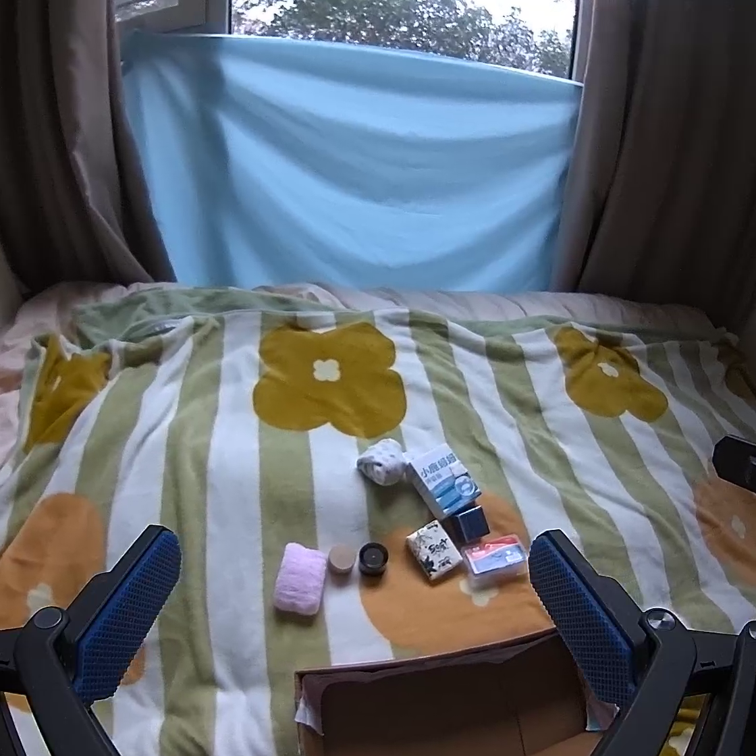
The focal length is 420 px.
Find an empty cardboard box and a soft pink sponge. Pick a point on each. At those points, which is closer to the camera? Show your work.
Empty cardboard box: at (443, 736), depth ≈ 32.9 cm
Soft pink sponge: at (300, 587), depth ≈ 43.8 cm
Depths: 32.9 < 43.8
Closer: empty cardboard box
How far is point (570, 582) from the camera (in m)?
0.090
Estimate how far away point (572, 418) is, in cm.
62.2
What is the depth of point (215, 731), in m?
0.329
